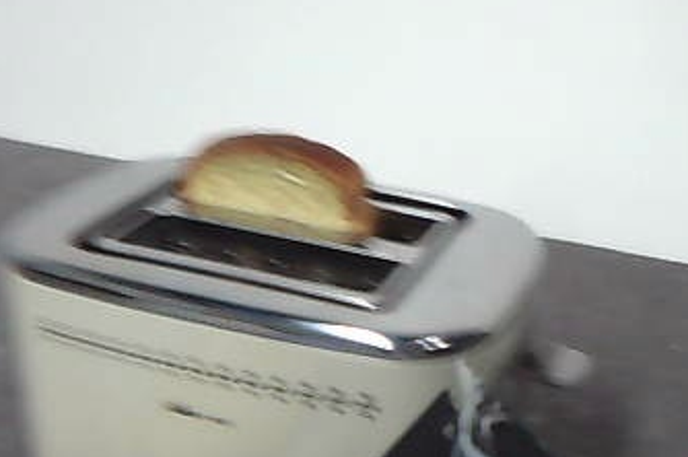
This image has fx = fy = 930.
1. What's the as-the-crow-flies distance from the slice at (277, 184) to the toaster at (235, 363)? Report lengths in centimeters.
about 9.8 centimeters
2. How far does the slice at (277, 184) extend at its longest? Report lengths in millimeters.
about 95 millimeters
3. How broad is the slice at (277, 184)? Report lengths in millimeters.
about 49 millimeters
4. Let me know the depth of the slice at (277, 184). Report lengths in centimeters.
about 45.6 centimeters
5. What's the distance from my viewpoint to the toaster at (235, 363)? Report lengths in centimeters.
about 40.2 centimeters
